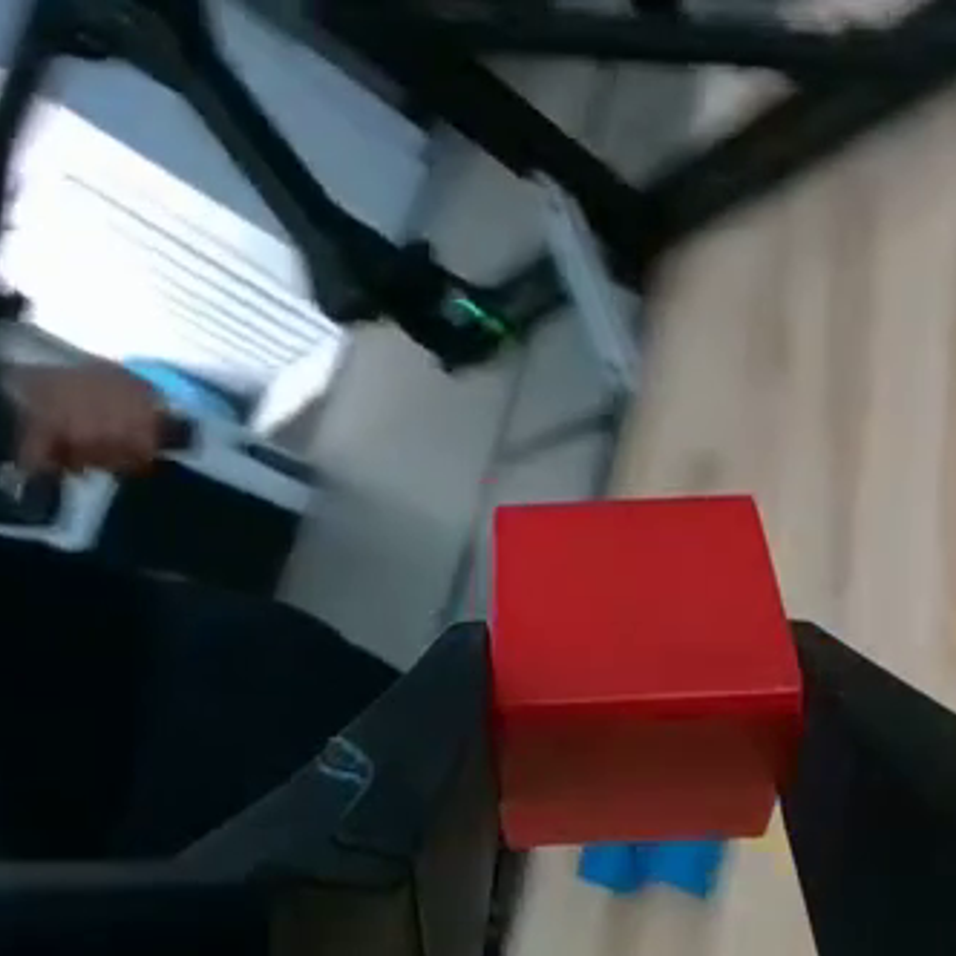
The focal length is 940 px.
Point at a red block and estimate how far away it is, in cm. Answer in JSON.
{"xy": [637, 660], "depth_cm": 9.0}
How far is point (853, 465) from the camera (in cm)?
44.7
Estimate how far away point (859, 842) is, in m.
0.080
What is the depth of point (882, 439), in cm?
43.8
